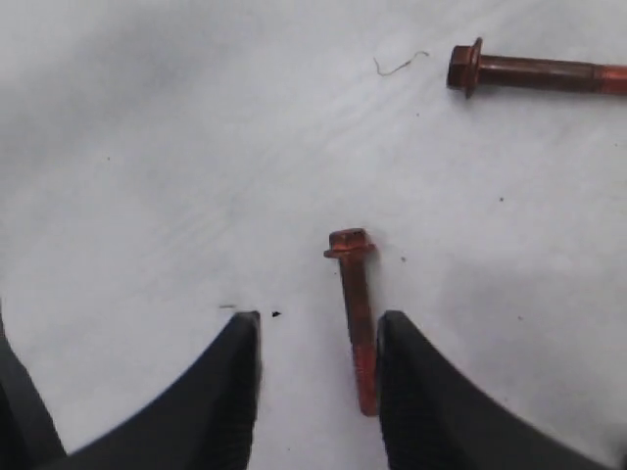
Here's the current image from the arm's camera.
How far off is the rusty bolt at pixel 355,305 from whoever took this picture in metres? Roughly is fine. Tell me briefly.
About 0.18 m.
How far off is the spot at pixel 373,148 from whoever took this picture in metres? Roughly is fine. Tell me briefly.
About 0.18 m.
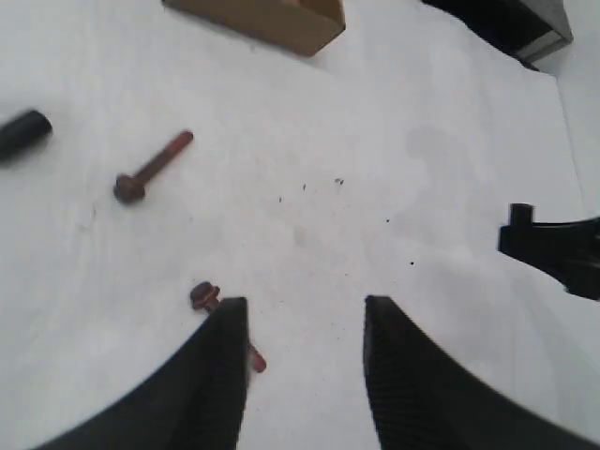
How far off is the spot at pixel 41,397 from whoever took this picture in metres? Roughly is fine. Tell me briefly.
About 0.23 m.
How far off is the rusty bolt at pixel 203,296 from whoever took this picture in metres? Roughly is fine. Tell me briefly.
About 0.29 m.
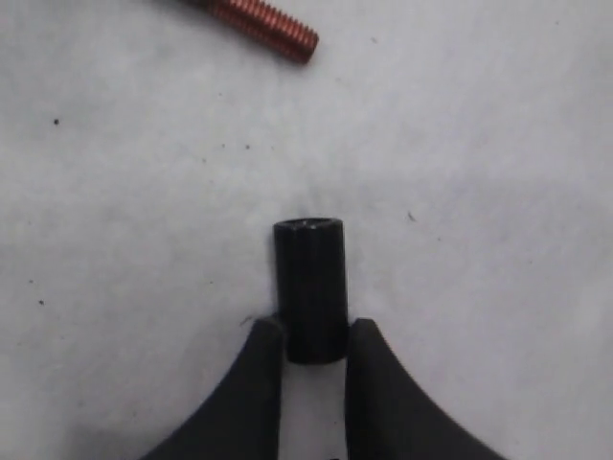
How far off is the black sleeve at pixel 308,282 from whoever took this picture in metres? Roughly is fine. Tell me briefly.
About 0.11 m.
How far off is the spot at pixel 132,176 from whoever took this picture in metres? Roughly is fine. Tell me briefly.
About 0.11 m.
